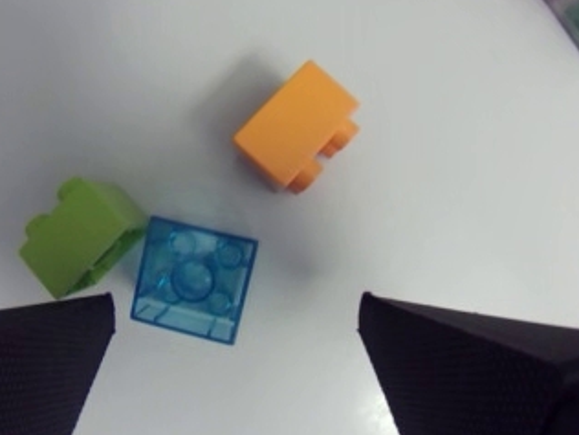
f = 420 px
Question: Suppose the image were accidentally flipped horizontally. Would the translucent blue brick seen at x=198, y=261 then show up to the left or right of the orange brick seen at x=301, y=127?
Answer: right

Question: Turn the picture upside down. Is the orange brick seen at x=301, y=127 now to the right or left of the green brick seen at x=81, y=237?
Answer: left

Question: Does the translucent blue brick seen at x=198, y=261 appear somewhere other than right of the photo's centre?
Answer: yes

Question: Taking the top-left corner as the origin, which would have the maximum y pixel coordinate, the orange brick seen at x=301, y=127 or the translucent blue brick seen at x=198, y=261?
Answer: the translucent blue brick

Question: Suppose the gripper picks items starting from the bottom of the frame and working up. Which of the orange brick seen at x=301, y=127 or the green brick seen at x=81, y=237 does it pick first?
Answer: the green brick

